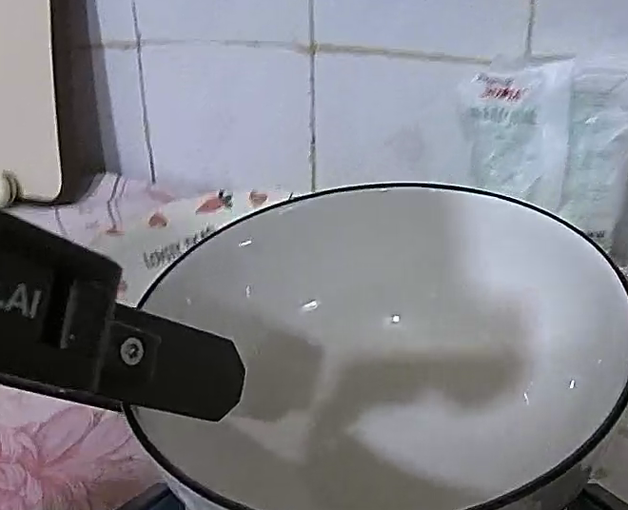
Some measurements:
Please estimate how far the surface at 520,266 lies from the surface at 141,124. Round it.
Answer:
47 cm or so.
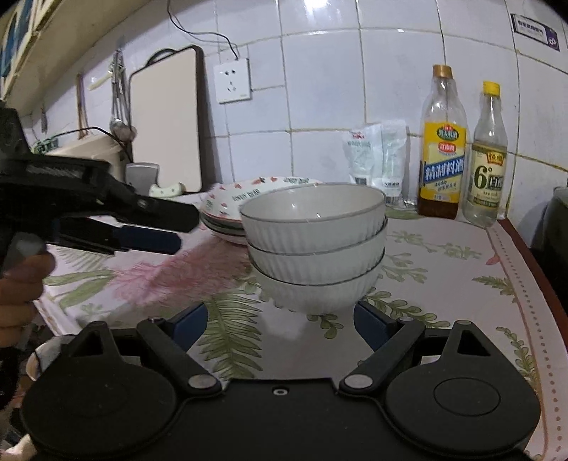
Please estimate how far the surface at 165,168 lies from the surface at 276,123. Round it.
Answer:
31 cm or so.
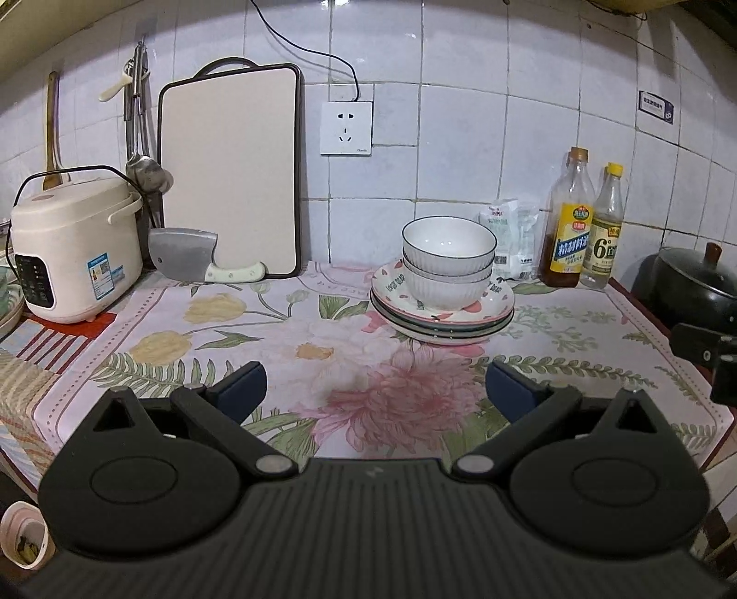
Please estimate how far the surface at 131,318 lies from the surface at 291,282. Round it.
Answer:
28 cm or so.
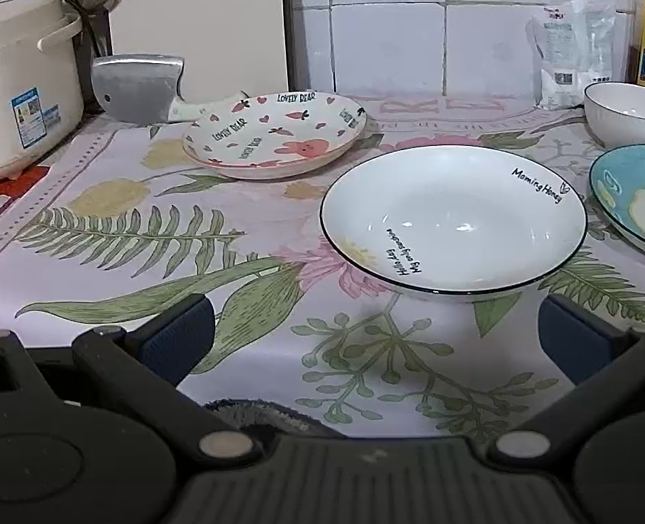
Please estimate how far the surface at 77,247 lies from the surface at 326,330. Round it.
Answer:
26 cm or so.
